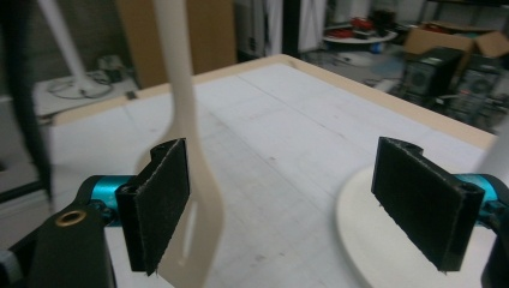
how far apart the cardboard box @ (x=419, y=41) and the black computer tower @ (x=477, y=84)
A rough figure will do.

Roughly 1175 mm.

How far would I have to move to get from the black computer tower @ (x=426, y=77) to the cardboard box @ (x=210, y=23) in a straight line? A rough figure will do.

It comes to 1438 mm.

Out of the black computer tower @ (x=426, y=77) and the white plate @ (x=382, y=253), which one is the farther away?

Looks like the black computer tower.

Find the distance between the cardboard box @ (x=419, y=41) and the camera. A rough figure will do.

Around 2362 mm.

